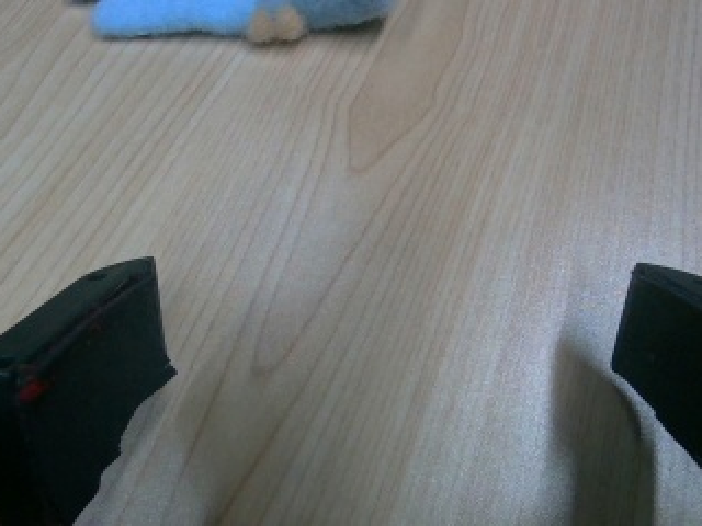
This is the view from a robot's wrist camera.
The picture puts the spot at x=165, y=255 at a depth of 0.120 m.
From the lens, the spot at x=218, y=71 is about 0.152 m away.
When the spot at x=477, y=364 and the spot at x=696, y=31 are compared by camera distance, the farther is the spot at x=696, y=31.
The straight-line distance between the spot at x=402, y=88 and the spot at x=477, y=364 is 0.086 m.
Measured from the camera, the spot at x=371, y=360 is 0.104 m away.
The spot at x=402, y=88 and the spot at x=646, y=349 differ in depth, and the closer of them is the spot at x=646, y=349.
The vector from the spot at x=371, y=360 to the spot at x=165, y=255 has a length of 0.059 m.
